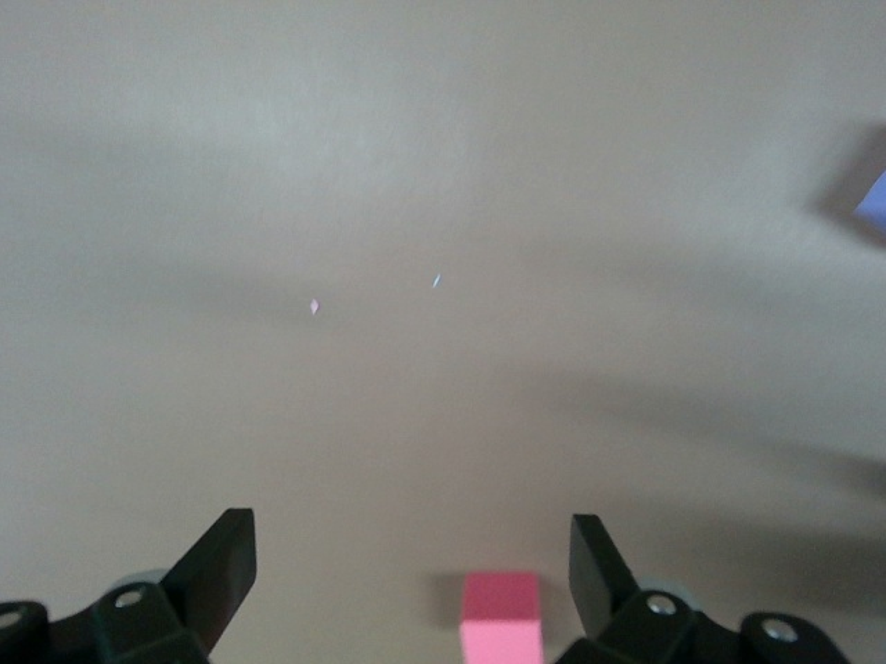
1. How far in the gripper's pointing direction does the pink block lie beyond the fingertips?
Looks like 23.5 centimetres.
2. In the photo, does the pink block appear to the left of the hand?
No
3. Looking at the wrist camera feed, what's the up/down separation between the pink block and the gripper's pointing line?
The pink block is 17.7 centimetres down.
